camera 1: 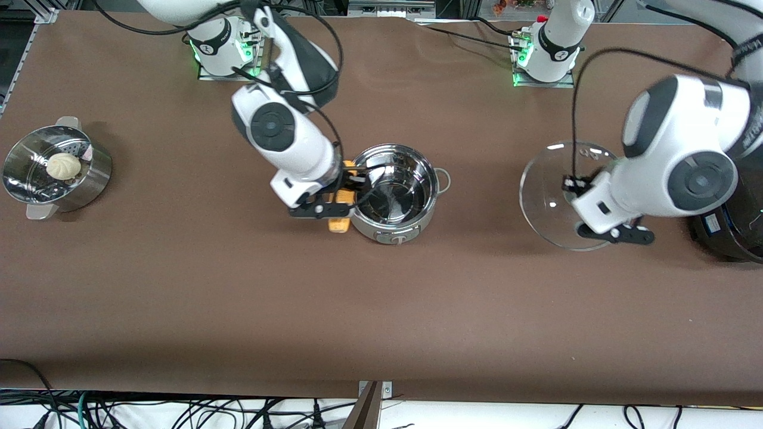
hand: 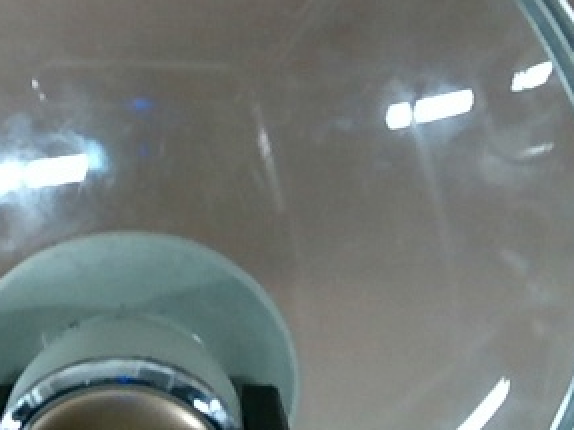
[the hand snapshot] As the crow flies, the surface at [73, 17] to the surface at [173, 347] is 19.8 cm.
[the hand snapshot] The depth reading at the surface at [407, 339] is 42.1 cm.
